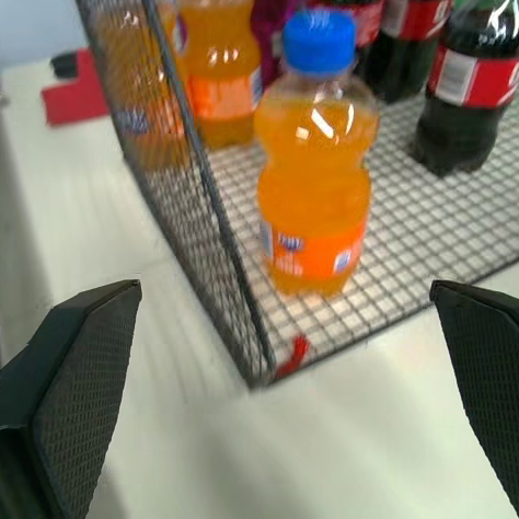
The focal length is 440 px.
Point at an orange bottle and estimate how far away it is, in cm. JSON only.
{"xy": [315, 119], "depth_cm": 19.1}
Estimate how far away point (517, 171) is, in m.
0.355
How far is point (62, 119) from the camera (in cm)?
43.7
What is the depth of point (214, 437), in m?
0.225
